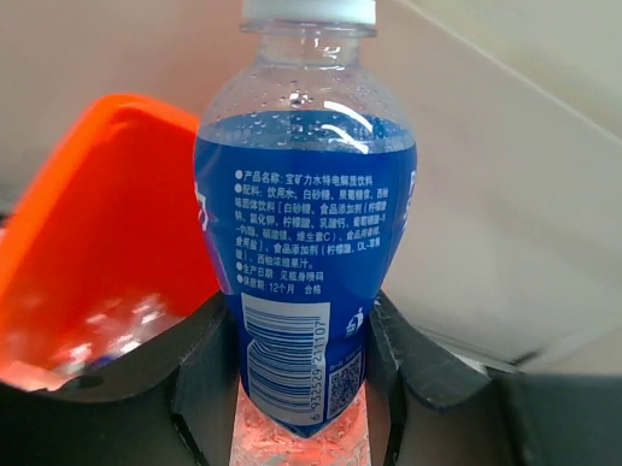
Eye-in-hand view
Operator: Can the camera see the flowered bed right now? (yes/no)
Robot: no
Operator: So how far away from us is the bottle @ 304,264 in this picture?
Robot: About 10.6 cm.
